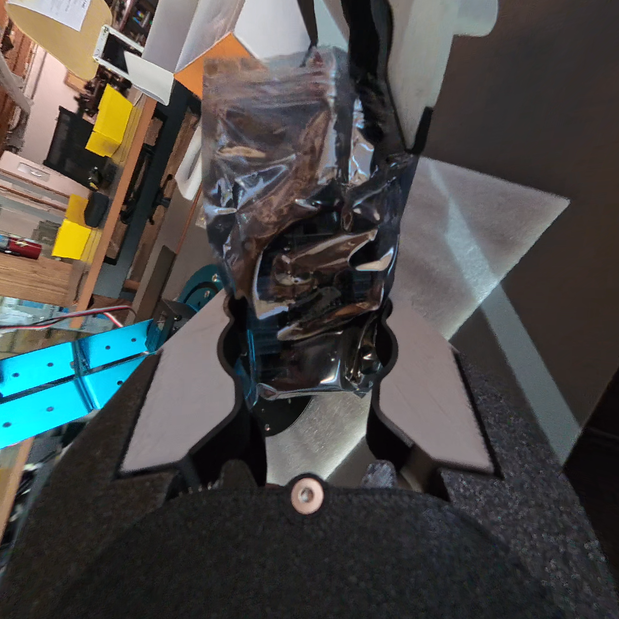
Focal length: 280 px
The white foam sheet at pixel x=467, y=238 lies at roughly 6.9 inches from the camera.
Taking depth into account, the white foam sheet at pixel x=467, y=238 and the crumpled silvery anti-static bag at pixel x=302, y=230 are 4.8 inches apart.
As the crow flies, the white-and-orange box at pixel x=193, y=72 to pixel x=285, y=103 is 20.0 inches.
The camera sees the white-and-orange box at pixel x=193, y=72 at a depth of 18.2 inches.
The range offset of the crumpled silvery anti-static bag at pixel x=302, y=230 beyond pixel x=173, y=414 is 1.4 inches.
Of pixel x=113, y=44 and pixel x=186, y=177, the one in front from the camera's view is pixel x=186, y=177.
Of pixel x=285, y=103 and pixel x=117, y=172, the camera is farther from pixel x=117, y=172.
